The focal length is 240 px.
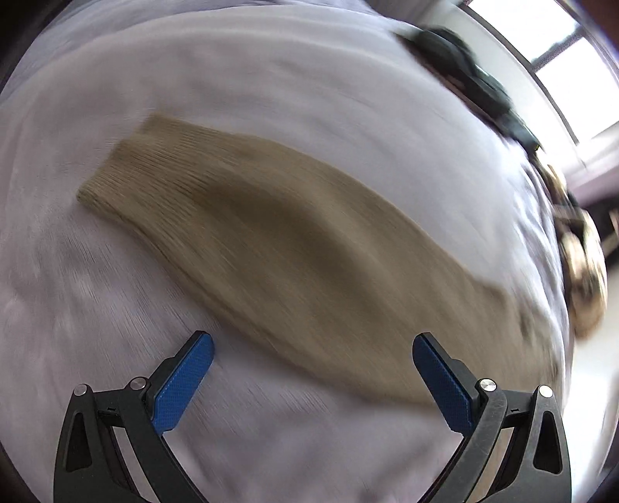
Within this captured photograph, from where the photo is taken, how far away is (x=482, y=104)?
361 millimetres

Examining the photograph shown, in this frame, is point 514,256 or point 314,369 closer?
point 314,369

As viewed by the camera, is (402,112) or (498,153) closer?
(402,112)

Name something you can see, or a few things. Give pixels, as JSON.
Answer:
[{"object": "sleeve cuff", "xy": [112, 174]}]

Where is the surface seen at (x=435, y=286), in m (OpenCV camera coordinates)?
(0.077, 0.015, 0.137)

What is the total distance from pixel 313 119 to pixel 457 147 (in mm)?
190

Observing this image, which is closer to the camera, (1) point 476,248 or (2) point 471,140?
(1) point 476,248

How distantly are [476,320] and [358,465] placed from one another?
0.438 ft

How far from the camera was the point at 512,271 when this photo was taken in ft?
0.684

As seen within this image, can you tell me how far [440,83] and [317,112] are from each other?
345 millimetres

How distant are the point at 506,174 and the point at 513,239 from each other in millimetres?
153

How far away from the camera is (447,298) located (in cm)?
14.0

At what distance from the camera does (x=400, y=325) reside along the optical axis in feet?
0.393

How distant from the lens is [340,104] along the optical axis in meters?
0.151

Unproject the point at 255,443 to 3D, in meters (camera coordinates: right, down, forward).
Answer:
(-0.025, 0.078, 0.080)

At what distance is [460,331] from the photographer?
0.140 metres

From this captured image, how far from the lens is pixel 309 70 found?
0.154m

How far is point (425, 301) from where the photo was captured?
0.131 m
